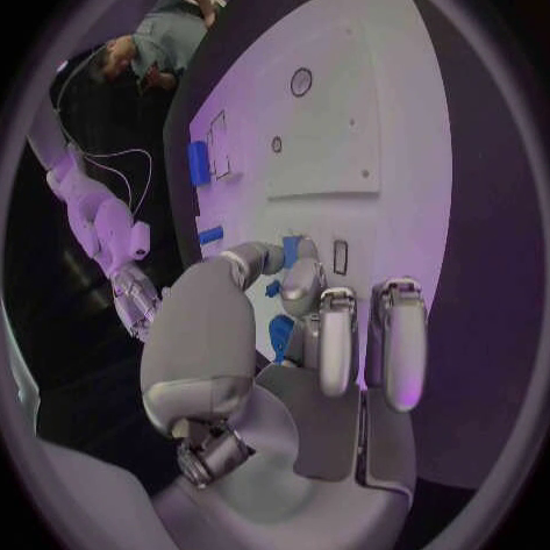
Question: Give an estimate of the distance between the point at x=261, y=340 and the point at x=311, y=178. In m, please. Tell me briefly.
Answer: About 0.238 m apart.

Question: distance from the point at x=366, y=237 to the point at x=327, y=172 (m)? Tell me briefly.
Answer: approx 0.050 m

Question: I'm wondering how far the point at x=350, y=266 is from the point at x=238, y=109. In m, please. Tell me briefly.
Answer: That's roughly 0.192 m.

